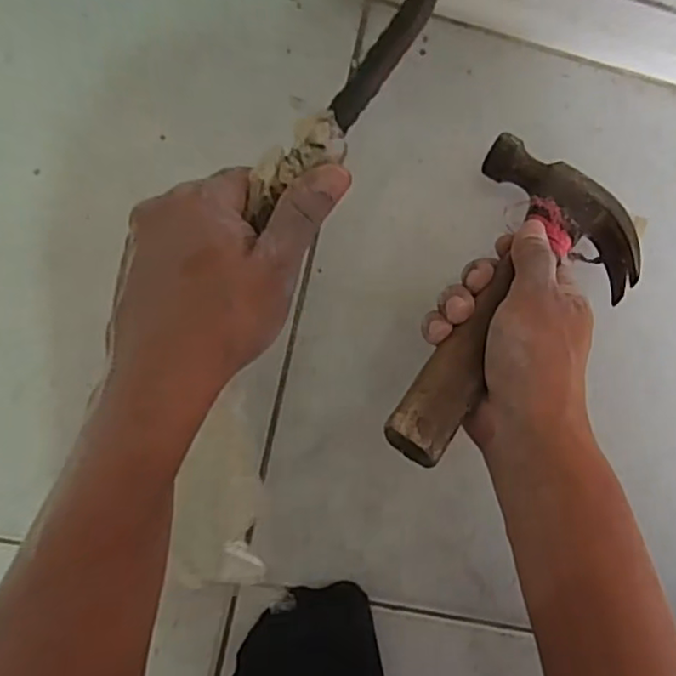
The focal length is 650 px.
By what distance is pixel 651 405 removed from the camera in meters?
0.425

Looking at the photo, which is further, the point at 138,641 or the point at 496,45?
the point at 496,45

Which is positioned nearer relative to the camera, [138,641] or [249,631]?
[138,641]

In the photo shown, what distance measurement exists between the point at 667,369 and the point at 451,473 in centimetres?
16.8

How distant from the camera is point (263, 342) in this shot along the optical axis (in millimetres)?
317

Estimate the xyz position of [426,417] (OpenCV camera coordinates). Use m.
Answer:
(0.045, 0.038, 0.305)

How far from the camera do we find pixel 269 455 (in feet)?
1.485

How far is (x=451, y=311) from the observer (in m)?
0.336

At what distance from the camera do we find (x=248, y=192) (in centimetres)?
32.9

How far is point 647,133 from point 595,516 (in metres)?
0.283

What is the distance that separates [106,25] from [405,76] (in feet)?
0.619

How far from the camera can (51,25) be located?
45.7cm

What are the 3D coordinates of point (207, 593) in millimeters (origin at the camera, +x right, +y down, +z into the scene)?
(-80, 171, 460)

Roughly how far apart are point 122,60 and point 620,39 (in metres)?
0.313

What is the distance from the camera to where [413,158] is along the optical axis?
437 millimetres

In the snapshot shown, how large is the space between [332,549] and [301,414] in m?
0.095

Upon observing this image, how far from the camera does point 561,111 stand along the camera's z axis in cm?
42.2

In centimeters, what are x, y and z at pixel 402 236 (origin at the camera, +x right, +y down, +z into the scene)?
(4.8, -6.7, 43.9)

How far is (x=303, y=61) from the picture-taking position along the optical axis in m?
0.438

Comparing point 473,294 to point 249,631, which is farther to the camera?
point 249,631

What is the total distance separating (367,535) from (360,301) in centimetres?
15.9
